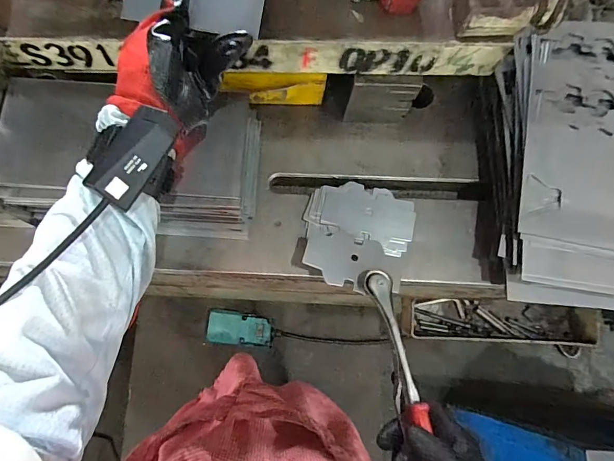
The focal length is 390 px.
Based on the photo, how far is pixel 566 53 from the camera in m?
0.508

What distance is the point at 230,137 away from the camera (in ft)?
1.344

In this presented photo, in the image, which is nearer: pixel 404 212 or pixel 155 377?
pixel 404 212

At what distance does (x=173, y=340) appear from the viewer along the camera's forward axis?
1255 millimetres

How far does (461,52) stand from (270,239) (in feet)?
0.914

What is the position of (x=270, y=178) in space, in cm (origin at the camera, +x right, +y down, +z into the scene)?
(-4.8, -6.5, 49.6)

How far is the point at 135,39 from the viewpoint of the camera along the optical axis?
298 millimetres

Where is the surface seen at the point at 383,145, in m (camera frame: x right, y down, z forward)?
(0.095, -0.107, 0.520)

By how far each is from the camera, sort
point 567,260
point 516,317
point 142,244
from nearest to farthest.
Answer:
point 142,244 < point 567,260 < point 516,317

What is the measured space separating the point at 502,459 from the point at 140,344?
3.470 feet

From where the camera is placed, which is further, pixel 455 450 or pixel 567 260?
pixel 567 260

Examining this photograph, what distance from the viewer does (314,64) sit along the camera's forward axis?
431 millimetres

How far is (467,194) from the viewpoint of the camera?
55.3cm

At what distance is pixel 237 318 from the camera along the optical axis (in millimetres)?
1191

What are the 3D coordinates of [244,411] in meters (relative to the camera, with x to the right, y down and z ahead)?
(-0.074, 0.212, 0.450)

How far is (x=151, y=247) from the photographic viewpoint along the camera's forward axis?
29.3 centimetres

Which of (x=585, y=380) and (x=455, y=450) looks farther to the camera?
(x=585, y=380)

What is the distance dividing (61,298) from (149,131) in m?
0.124

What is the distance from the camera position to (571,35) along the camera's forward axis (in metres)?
0.503

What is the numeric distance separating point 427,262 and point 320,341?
0.849m

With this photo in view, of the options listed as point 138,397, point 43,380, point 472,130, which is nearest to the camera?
point 43,380

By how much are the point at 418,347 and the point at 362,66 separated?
1245 mm

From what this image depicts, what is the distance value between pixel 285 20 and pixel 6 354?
374mm
